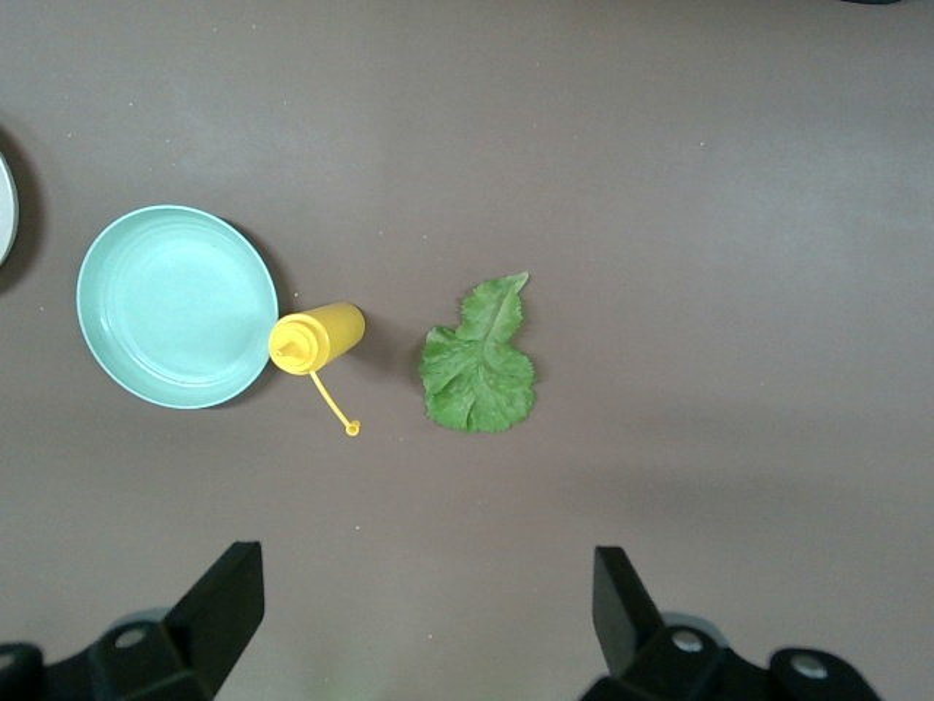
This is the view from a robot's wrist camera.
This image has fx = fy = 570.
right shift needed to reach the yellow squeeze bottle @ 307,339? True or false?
False.
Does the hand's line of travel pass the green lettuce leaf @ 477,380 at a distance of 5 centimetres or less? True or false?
True.
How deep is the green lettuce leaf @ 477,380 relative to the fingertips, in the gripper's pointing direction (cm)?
About 40.5 centimetres along the axis.
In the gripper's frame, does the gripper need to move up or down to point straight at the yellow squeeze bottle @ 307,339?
Move the gripper up.
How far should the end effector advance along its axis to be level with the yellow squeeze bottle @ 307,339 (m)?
That'd be 0.260 metres.
